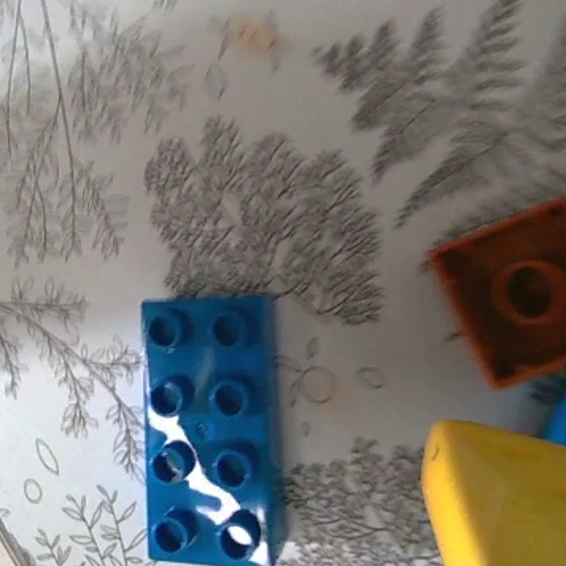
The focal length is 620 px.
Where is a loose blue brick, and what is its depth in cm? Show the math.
Pixel: (212, 426)
Endpoints: (208, 297), (215, 564)
Apparent size = √((215 − 208)² + (564 − 297)²) = 267 px
Actual size ≈ 6.3 cm
Depth = focal length × actual size ÷ apparent size = 620 × 6.3 ÷ 267 = 14.6 cm
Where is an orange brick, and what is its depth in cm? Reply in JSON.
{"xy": [536, 291], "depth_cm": 13.0}
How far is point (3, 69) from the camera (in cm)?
20.1
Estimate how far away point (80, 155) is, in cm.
19.0
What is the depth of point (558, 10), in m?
0.15
